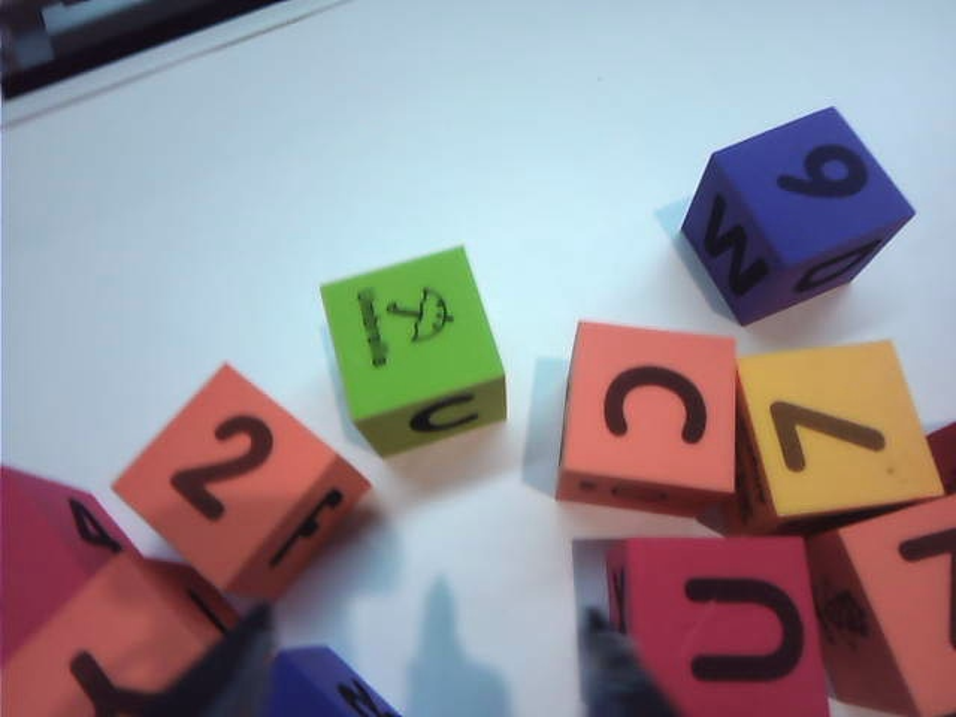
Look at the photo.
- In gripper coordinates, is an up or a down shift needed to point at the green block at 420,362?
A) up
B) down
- B)
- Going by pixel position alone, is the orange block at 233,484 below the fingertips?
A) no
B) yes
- A)
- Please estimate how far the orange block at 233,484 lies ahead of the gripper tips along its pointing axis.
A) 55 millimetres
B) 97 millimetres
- B)
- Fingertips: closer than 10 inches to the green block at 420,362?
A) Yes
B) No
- A)
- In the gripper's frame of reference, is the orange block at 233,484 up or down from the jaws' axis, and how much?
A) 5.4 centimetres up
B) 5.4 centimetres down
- B)
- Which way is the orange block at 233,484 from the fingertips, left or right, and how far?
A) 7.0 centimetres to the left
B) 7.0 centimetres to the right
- A)
